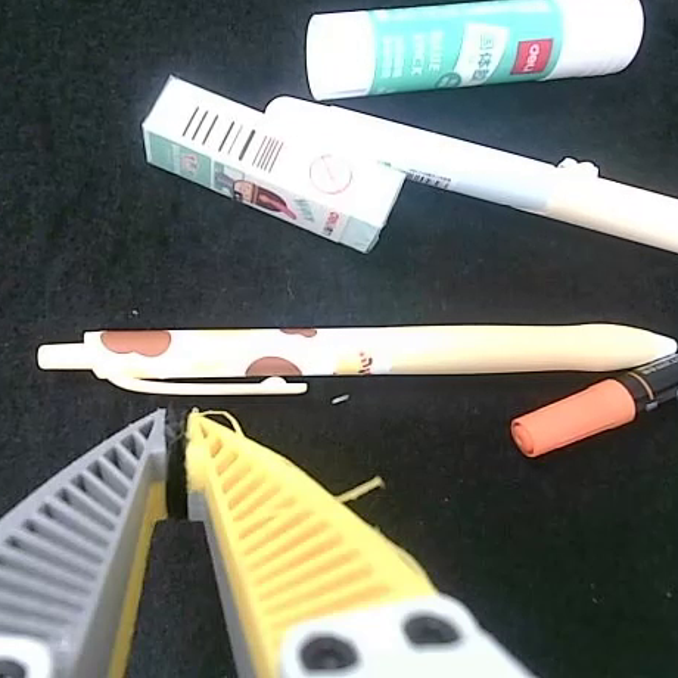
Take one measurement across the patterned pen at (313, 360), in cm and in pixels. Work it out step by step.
Actual span: about 15.1 cm
Endpoints: (37, 365), (672, 354)
Span in pixels = sqrt((672 - 37)^2 + (365 - 354)^2) = 635 px
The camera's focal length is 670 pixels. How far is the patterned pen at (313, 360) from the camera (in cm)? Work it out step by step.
Distance = focal length * actual span / span in pixels = 670 * 15.1 / 635 = 15.9 cm
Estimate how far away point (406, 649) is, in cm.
7.2
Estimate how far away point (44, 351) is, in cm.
15.8
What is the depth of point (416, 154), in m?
0.17
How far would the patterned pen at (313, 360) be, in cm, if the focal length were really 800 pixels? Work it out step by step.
Distance = focal length * actual span / span in pixels = 800 * 15.1 / 635 = 19.0 cm
